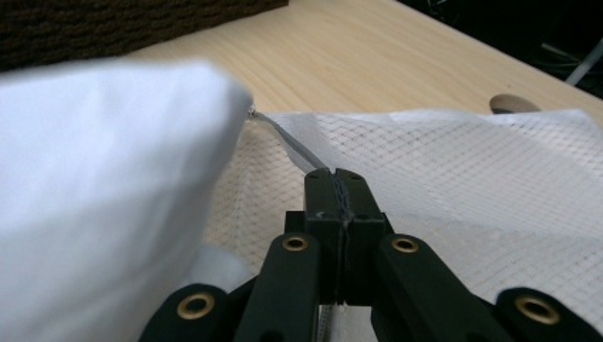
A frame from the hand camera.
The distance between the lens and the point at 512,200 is 22.1 centimeters.
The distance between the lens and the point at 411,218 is 21.0 centimeters.
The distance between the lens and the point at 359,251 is 7.6 centimeters.
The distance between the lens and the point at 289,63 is 32.0 centimeters.
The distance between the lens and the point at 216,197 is 20.0 centimeters.
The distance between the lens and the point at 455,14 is 136.6 centimeters.
